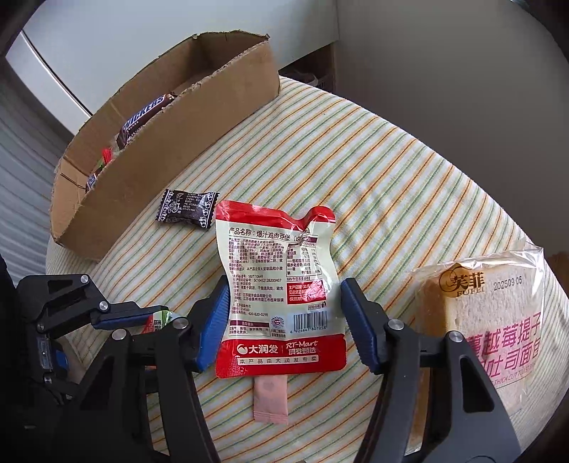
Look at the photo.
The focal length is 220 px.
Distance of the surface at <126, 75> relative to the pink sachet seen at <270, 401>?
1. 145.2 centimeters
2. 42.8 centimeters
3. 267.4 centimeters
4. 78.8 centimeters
2
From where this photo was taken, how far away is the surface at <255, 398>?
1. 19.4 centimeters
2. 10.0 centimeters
2
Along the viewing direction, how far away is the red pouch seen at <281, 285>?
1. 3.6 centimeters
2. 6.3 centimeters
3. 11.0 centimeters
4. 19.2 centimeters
3
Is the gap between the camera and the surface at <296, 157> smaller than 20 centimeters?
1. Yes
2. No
1
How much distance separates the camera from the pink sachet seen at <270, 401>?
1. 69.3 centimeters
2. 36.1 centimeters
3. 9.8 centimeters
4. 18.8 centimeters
3
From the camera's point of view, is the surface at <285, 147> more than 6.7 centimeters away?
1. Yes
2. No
1
